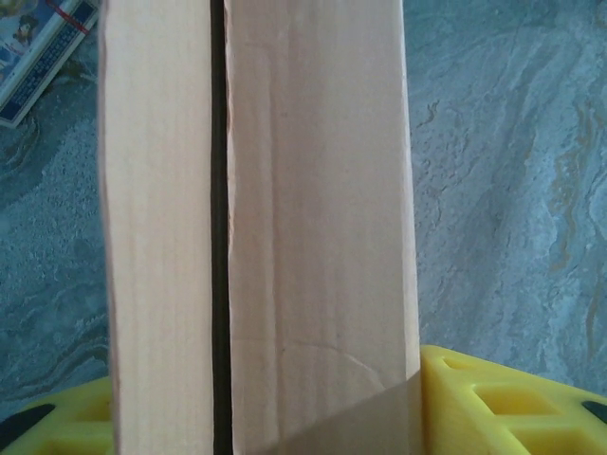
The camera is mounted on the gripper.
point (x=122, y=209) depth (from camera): 5.1 centimetres
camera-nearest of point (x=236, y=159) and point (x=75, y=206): point (x=236, y=159)
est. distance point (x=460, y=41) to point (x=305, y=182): 14.8 centimetres
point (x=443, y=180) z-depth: 17.5 centimetres
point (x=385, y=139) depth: 7.7 centimetres
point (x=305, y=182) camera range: 7.6 centimetres
